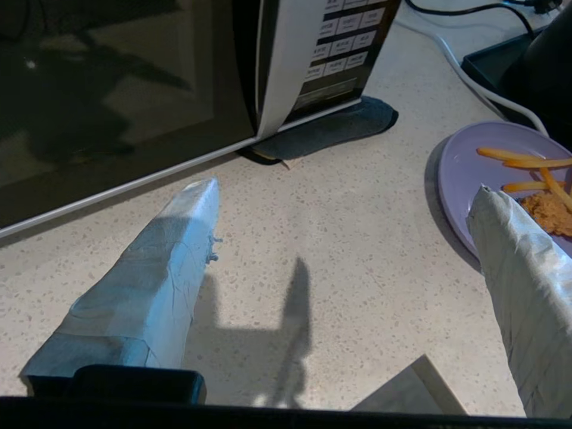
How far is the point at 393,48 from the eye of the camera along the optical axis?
48.5 centimetres

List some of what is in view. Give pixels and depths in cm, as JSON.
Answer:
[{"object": "button panel", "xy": [345, 47], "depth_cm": 29.9}]

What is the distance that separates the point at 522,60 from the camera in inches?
17.79

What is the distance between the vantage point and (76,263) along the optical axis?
29.4cm

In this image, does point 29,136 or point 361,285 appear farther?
point 361,285

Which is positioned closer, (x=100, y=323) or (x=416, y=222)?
(x=100, y=323)

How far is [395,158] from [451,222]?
0.092 m

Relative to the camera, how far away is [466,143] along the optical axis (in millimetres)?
403

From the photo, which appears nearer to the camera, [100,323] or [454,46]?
[100,323]

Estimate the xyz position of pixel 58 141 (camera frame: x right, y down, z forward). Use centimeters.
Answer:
(-13.1, -4.2, 22.8)

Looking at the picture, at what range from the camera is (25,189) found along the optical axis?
9.54 inches

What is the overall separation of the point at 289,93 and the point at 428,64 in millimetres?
296

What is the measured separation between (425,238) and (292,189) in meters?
0.131

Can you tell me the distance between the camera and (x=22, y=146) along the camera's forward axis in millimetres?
218

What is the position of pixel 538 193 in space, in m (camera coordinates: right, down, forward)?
(0.246, -0.021, 0.358)

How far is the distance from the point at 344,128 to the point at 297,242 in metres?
0.125

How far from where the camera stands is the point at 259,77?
10.07 inches

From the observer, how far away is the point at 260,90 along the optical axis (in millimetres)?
263
